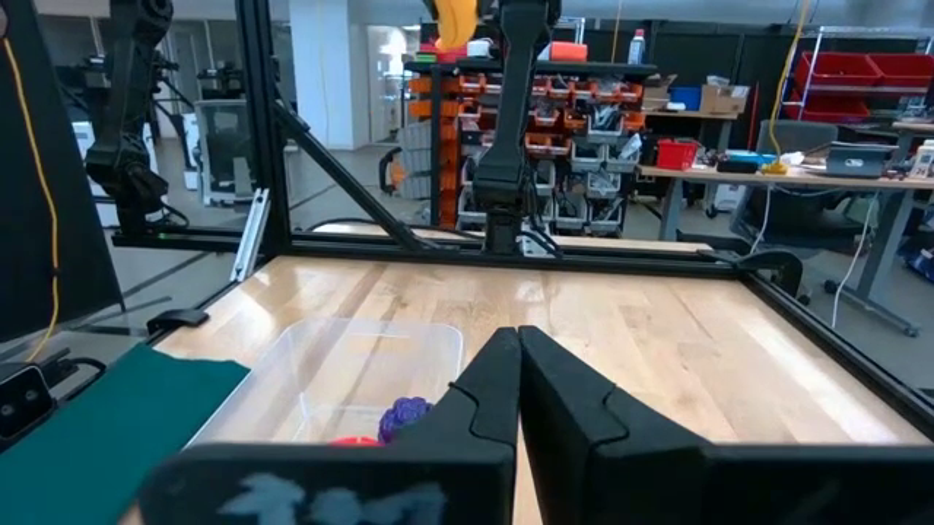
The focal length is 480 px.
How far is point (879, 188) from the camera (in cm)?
209.4
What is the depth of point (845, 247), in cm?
266.3
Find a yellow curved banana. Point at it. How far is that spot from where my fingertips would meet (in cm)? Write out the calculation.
Where the fingertips would meet: at (516, 346), depth ≈ 10.9 cm
Yellow curved banana: at (448, 22), depth ≈ 37.8 cm
Ahead = object depth - fingertip depth = 37.8 - 10.9 = 26.9 cm
Right of the fingertips ≈ -2.8 cm
Down from the fingertips ≈ -21.3 cm
Distance = √(ahead² + right² + down²) = √(26.9² + (-2.8)² + (-21.3)²) = 34.4 cm
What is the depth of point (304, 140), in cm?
68.8
